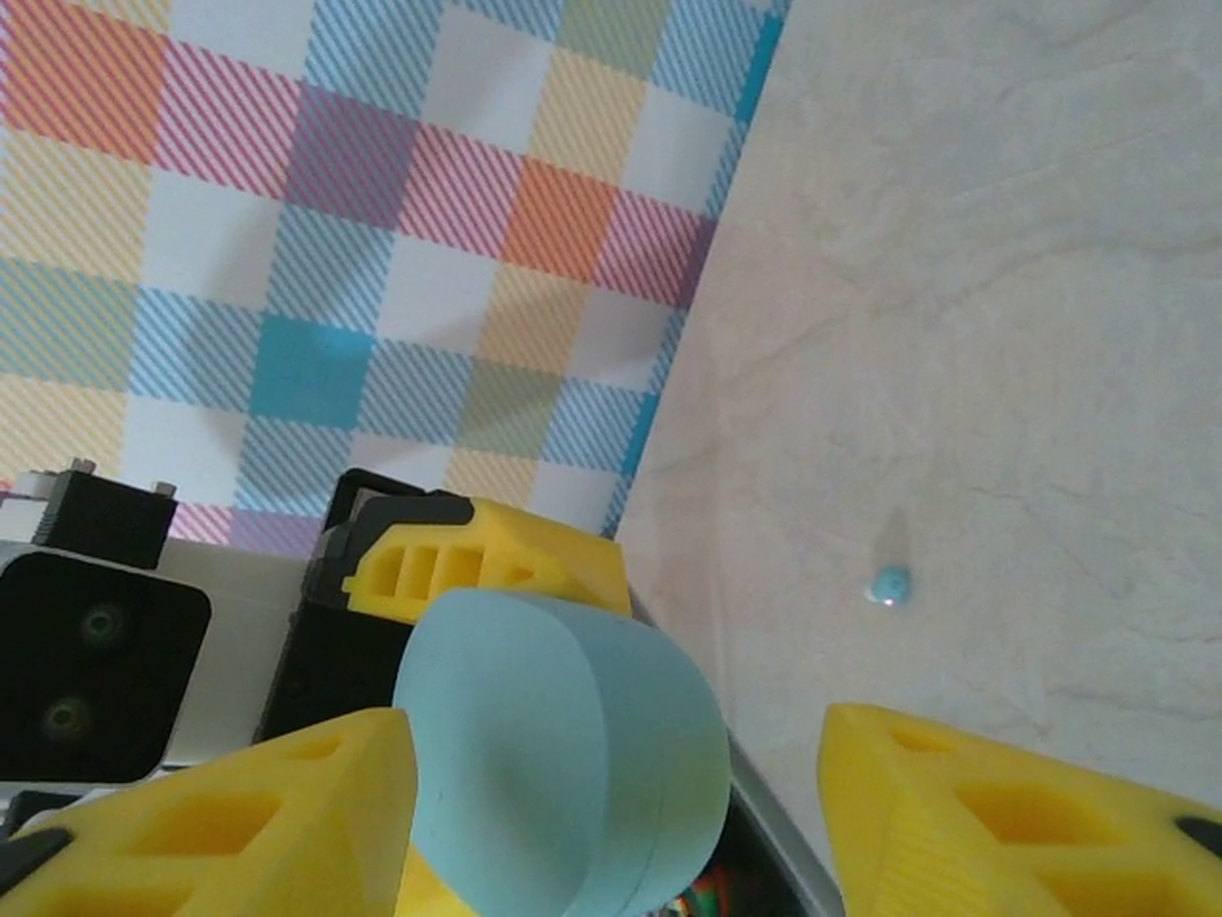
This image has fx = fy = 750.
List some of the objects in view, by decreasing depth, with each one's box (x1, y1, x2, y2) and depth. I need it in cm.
1. plaid cloth: [0, 0, 785, 554], 58.1 cm
2. small blue bead: [865, 565, 913, 606], 39.6 cm

